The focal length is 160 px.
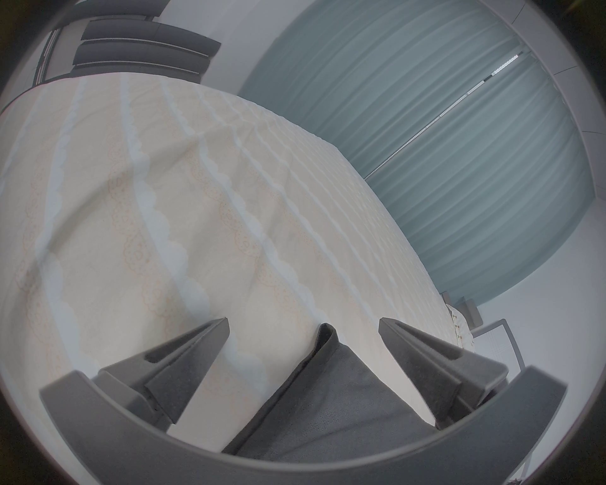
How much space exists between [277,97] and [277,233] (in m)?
1.827

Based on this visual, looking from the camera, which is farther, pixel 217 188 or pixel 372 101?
pixel 372 101

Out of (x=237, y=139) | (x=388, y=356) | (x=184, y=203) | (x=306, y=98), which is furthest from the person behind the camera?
(x=306, y=98)

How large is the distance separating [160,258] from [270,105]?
1.908 meters

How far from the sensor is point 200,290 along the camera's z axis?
93 mm

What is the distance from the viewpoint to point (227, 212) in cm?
14.0

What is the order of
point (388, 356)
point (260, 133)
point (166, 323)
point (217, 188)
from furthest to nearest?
point (260, 133)
point (388, 356)
point (217, 188)
point (166, 323)

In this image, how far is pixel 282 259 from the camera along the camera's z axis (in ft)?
0.508

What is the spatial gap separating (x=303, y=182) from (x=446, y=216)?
4.340 ft

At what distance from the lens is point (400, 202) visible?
1145 mm

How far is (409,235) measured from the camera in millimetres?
1196

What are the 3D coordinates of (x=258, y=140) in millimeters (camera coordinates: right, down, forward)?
(-80, -189, 269)

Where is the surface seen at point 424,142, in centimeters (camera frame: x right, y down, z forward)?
(88.6, -72.9, 89.8)

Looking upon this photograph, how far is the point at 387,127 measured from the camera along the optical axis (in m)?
0.983

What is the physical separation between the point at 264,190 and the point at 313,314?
0.151 metres

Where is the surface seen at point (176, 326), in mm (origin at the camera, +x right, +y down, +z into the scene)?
(-71, 47, 72)

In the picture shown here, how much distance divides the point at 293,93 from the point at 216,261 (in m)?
1.773

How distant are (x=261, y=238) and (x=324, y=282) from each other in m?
0.083

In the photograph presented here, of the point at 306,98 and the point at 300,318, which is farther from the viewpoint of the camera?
the point at 306,98

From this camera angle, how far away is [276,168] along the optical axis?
24.8 centimetres

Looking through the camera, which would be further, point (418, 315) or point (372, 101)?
point (372, 101)

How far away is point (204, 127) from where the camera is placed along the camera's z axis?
0.182 m

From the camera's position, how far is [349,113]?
107.1 cm
